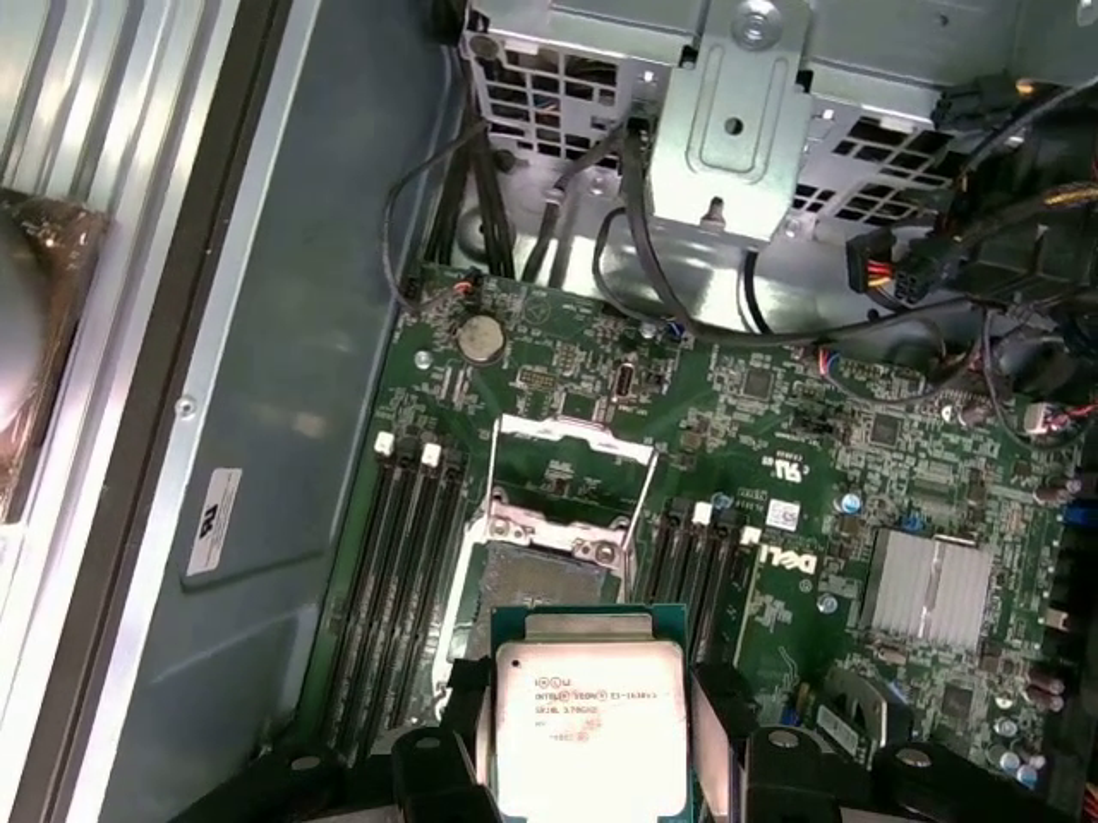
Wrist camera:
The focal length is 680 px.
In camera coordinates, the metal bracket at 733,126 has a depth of 22.5 centimetres.
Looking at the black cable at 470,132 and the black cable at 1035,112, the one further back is the black cable at 470,132.
